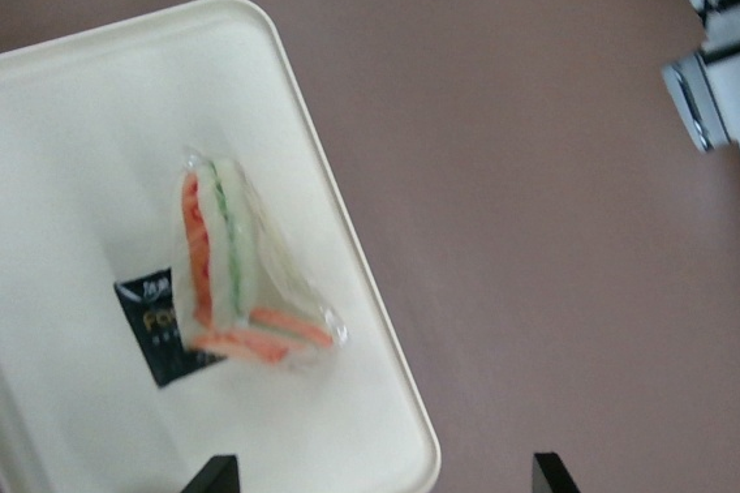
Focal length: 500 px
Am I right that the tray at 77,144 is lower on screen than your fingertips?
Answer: no
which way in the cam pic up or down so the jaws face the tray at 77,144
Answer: up
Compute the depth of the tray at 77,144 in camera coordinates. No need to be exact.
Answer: 33 cm
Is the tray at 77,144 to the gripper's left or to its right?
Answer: left
